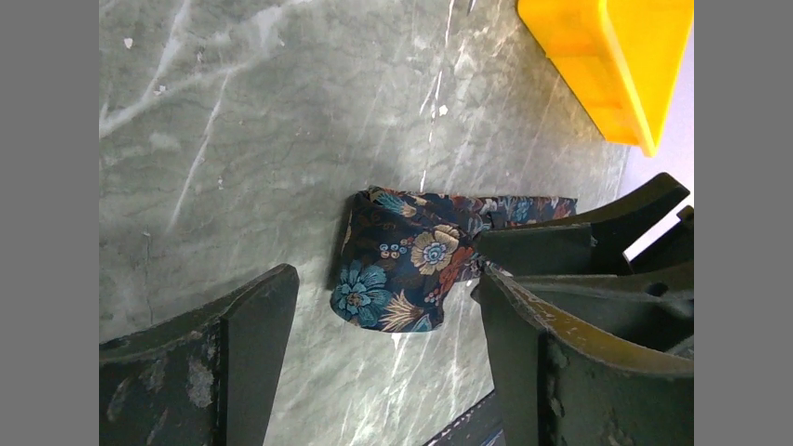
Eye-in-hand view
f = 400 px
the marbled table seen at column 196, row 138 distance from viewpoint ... 13.7 cm
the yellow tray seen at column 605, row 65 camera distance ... 29.2 cm
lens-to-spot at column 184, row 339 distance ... 8.0 cm
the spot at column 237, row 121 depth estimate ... 14.7 cm
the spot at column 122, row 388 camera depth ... 5.7 cm
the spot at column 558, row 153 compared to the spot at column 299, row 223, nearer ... the spot at column 299, row 223
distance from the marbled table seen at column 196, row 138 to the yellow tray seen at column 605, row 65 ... 28.6 cm
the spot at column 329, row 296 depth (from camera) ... 20.3 cm
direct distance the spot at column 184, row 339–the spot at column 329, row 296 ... 12.4 cm
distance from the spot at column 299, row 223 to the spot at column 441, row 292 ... 7.3 cm
